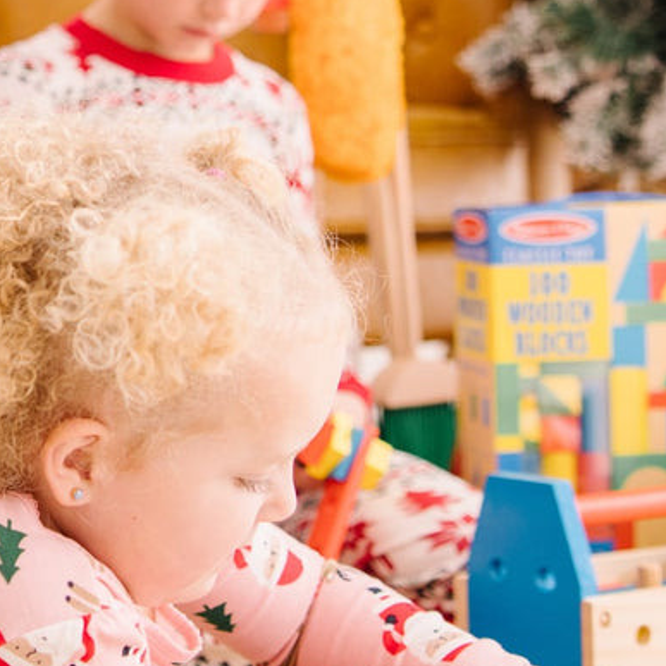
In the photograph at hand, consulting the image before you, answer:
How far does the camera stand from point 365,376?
227 centimetres

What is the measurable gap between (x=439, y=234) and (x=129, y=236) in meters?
1.60

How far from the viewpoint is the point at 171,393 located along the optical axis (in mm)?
566

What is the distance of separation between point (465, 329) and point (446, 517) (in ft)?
0.85

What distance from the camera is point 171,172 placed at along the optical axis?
2.04 feet

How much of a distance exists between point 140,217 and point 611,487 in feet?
2.49

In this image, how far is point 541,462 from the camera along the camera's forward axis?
1.23 m

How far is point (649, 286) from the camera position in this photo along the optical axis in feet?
4.05

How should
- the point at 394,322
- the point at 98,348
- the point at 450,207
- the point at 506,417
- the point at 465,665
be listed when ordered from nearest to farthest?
the point at 98,348
the point at 465,665
the point at 506,417
the point at 394,322
the point at 450,207

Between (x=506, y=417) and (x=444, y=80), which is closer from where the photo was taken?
(x=506, y=417)

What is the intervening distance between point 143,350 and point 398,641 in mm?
290

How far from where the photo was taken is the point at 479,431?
1.28 metres

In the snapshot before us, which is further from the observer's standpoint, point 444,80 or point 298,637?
point 444,80

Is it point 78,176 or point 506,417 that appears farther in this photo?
point 506,417

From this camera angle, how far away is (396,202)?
175 centimetres

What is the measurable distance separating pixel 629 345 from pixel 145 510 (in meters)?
0.73

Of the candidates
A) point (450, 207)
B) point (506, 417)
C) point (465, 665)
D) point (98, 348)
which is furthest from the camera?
point (450, 207)

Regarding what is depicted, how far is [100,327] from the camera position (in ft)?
1.84

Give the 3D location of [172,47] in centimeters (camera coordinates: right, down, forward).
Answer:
(-14, -24, 118)

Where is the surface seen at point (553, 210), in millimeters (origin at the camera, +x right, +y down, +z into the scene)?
(200, -111, 1220)

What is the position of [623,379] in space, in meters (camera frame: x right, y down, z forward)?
(0.27, 0.04, 1.23)

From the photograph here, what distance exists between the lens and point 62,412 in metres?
0.59

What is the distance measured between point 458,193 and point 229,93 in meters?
0.97
